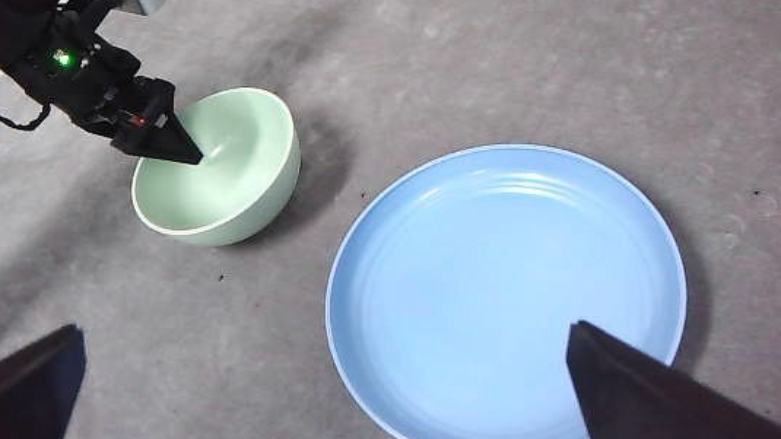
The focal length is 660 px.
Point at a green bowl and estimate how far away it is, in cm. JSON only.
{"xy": [218, 201], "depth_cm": 52.6}
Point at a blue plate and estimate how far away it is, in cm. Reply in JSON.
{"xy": [464, 276], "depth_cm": 40.3}
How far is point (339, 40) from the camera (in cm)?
59.3
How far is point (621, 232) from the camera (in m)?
0.38
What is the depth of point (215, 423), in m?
0.42
